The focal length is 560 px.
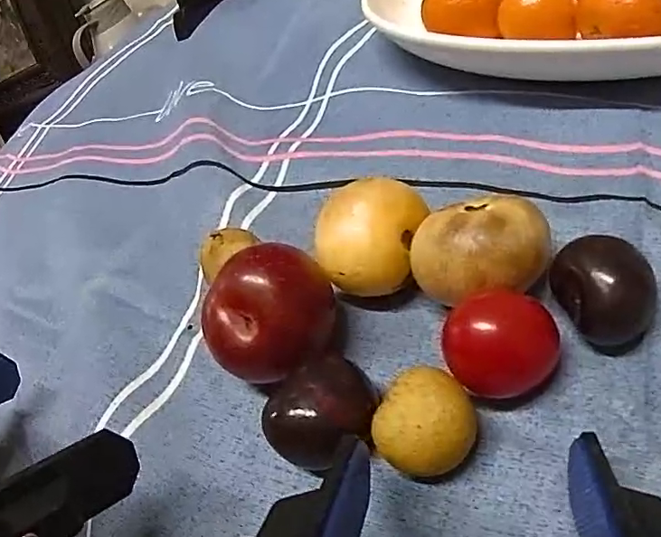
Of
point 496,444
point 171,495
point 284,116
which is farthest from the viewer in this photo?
point 284,116

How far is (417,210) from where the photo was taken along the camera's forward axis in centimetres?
16.8

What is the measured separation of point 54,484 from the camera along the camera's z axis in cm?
11.1

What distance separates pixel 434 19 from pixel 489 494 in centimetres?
22.0

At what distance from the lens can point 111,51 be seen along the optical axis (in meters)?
0.537

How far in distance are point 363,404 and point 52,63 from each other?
5.278 feet

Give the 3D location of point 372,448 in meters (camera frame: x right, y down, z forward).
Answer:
(0.010, 0.047, 0.139)

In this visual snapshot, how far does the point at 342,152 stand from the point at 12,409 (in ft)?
0.615

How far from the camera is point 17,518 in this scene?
0.098m

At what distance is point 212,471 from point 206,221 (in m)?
0.116

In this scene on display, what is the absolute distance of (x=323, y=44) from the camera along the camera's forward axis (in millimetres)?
335

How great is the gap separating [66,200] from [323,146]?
0.185 meters

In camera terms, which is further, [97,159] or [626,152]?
[97,159]

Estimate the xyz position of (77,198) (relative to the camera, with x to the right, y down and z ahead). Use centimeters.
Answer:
(-16.2, -4.5, 32.4)

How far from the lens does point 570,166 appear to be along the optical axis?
18.8cm

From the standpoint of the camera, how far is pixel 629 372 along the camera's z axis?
0.419 ft

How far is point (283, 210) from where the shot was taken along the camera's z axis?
0.231 metres

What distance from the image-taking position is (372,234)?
0.164 metres

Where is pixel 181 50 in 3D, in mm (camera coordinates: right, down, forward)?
(-144, -195, 467)

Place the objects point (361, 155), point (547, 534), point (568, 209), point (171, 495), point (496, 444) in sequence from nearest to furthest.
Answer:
point (547, 534), point (496, 444), point (171, 495), point (568, 209), point (361, 155)

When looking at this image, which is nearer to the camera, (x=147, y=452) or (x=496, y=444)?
(x=496, y=444)

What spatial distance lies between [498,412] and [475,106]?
0.151 metres

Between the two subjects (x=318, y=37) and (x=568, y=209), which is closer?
(x=568, y=209)
